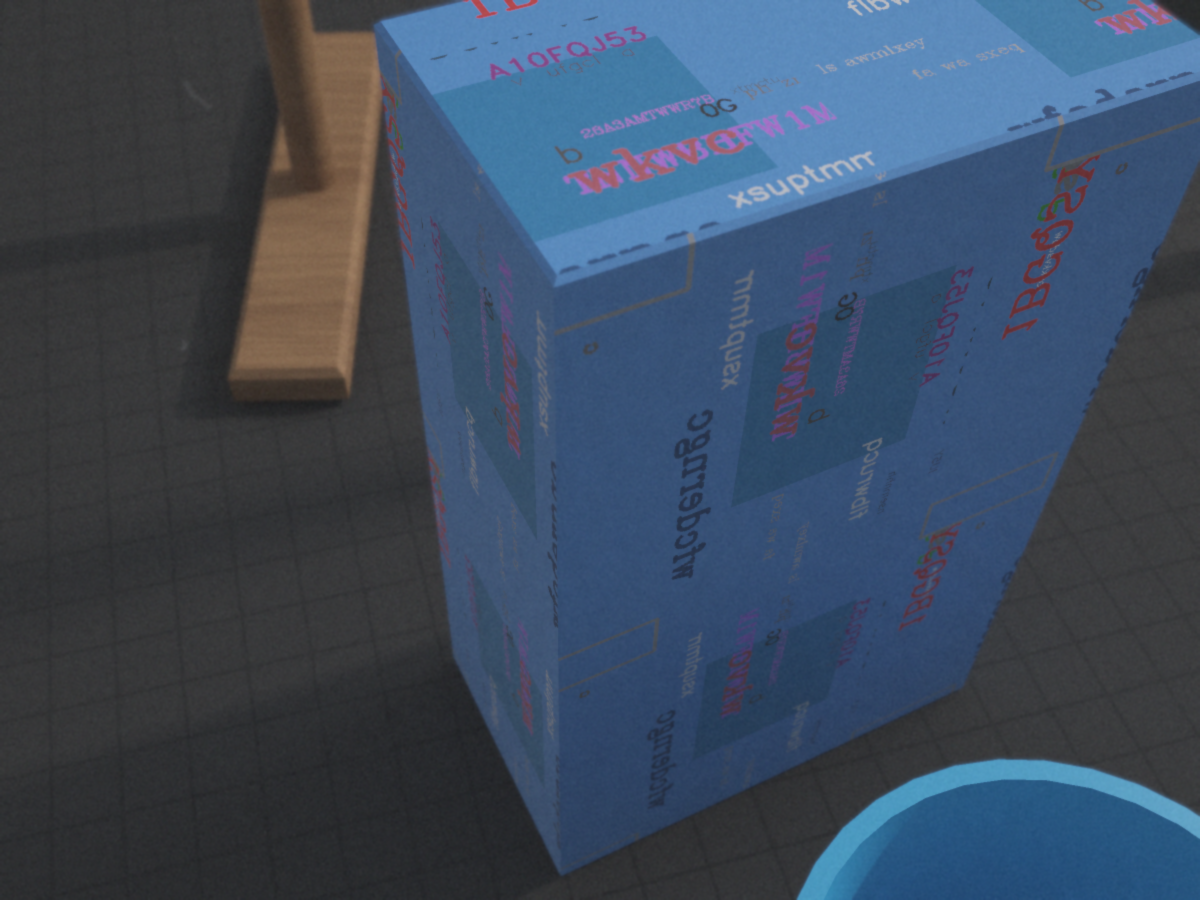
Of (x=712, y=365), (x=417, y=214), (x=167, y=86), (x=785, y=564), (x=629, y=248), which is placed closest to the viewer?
(x=629, y=248)

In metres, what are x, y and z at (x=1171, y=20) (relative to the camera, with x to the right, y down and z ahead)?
(0.078, -0.058, 0.178)

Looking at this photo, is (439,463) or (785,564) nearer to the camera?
(785,564)

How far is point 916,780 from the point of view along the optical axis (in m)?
0.18

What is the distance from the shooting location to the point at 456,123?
16.0 cm

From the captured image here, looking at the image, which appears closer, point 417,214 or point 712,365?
point 712,365

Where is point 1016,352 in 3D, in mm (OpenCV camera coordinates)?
(63, -15, 198)

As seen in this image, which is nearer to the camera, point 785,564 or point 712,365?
point 712,365

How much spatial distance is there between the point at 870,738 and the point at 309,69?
0.746 feet

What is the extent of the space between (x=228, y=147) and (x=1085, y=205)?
0.31 m

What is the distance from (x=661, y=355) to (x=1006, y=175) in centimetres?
5.0

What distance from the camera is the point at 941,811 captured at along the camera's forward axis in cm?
18.5

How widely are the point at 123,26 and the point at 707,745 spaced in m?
0.35

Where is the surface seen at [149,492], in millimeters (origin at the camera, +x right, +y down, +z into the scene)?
(-112, 11, 327)

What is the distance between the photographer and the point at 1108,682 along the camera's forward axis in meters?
0.30

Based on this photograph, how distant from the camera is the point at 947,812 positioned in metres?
0.19

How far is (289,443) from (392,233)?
8.5cm

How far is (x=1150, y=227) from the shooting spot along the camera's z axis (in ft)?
0.62

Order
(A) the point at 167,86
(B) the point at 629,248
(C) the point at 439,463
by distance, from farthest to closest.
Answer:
1. (A) the point at 167,86
2. (C) the point at 439,463
3. (B) the point at 629,248

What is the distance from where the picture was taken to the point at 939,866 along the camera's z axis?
19.6 centimetres

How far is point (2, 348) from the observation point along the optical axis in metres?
0.36

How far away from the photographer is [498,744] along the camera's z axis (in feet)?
0.92

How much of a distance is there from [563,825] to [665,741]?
0.086 feet
